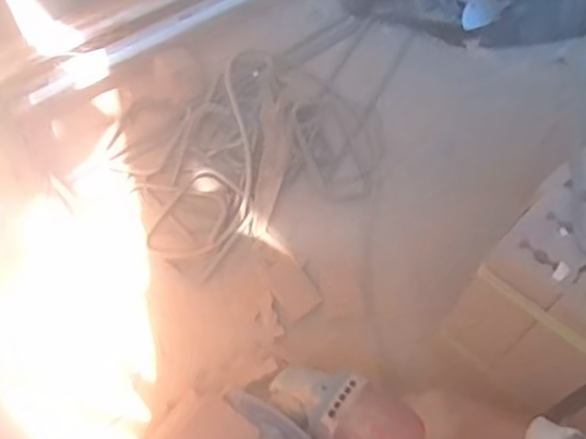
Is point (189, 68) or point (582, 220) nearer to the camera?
point (582, 220)

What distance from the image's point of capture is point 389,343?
72.5cm

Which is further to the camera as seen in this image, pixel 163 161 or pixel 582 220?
pixel 163 161

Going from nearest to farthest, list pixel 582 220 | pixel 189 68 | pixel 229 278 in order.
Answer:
pixel 582 220
pixel 229 278
pixel 189 68

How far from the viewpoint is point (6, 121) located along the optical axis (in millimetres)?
594

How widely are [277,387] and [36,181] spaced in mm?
311

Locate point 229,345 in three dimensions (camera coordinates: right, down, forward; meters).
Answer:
(-0.069, 0.139, 0.700)

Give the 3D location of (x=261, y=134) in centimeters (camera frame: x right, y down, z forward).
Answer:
(-3.6, -9.2, 77.2)

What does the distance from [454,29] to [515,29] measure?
0.264 ft

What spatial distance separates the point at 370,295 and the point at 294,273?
94 mm

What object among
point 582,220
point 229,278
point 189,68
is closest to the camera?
point 582,220

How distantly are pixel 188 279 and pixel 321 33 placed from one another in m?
0.421

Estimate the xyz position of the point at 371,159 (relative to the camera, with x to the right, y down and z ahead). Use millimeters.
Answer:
(97, -69, 836)

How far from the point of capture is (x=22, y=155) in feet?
2.046

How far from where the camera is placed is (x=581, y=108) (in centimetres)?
93.8

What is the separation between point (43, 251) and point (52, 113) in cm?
26.2

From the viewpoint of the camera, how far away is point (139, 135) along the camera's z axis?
821mm

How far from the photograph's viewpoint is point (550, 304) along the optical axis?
0.512m

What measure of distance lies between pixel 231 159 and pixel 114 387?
0.982 feet

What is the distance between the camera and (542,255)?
0.517 m

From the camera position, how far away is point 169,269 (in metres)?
0.746

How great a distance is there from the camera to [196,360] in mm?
695
